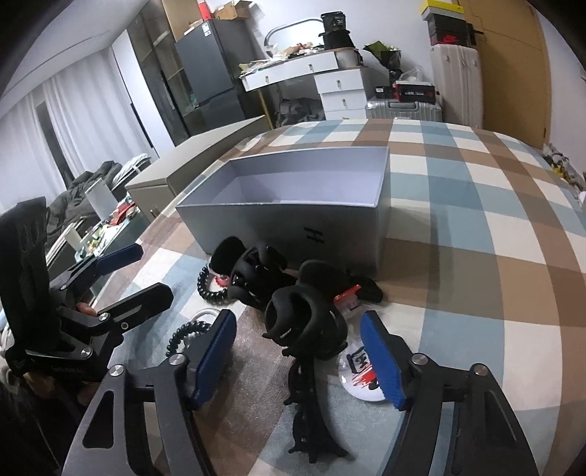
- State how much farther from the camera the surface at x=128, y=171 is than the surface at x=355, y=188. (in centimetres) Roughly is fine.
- Around 102 cm deeper.
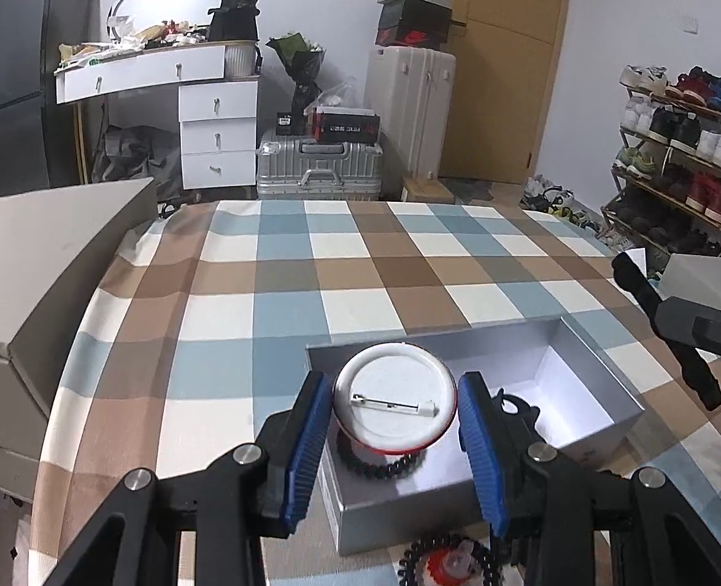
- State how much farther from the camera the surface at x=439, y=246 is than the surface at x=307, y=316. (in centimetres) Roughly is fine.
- Around 14 cm deeper.
